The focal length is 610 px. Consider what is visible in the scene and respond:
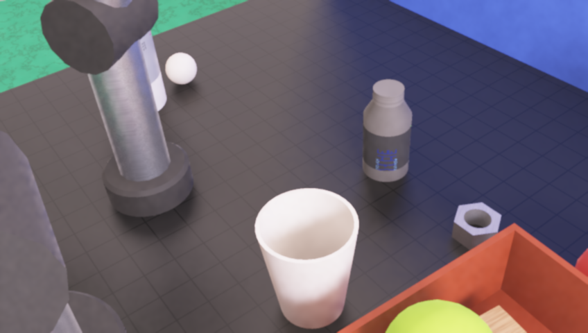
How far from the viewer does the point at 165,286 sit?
1.803 ft

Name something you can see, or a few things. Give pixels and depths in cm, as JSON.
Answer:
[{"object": "ball", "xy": [181, 68], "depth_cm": 77.8}, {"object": "nut", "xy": [476, 218], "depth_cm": 57.7}, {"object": "cup", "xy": [308, 238], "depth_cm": 51.9}, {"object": "bottle", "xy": [386, 132], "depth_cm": 59.5}]

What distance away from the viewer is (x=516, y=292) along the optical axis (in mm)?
503

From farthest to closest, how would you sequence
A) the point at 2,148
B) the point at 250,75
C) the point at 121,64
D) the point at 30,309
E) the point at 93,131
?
the point at 250,75 > the point at 93,131 > the point at 121,64 > the point at 2,148 > the point at 30,309

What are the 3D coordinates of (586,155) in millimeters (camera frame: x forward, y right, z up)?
(647, 309, 11)

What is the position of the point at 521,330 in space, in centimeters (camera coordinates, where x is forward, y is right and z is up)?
(44.5, 16.6, -11.9)

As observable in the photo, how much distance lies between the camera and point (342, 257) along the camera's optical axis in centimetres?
44.6

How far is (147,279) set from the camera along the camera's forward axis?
1.828 ft

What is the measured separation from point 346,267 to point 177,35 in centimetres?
56.5

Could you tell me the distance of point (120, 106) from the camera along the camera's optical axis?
550mm

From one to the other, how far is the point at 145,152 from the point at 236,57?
0.303 m

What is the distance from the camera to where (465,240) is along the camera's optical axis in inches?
21.93

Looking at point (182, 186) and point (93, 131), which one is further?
point (93, 131)

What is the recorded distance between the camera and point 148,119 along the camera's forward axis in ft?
1.877

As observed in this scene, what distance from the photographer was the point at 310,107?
747 millimetres

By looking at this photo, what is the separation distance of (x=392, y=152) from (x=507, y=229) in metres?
0.164

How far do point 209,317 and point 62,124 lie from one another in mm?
363

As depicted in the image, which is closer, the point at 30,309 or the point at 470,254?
the point at 30,309
